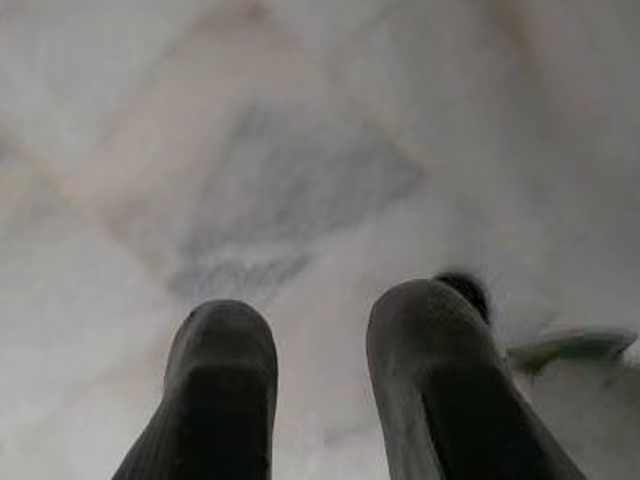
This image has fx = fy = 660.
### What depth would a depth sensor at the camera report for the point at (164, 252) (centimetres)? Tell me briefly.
Estimated at 64.1 cm.

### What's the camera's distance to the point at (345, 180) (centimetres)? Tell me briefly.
It's roughly 64.1 cm from the lens.

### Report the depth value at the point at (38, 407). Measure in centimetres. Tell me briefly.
Maybe 64.0 cm.

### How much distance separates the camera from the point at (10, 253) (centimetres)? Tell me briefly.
Somewhere near 64.3 cm.

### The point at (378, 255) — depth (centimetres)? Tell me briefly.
It's 63.9 cm away.

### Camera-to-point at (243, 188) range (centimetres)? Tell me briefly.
Approximately 64.1 cm.

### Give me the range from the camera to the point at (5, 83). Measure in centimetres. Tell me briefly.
64.6 cm.

